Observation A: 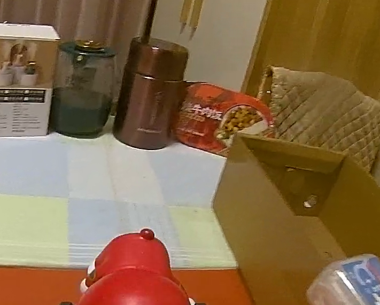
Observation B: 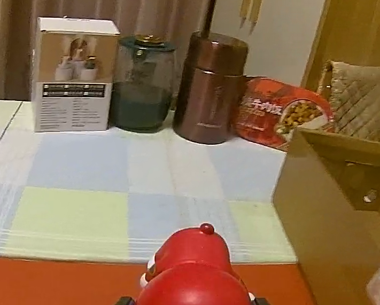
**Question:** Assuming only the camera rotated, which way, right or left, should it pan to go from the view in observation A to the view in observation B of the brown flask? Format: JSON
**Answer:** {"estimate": "left"}

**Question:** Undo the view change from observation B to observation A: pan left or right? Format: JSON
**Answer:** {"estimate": "left"}

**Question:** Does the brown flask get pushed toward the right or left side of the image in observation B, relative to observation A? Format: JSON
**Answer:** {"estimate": "right"}

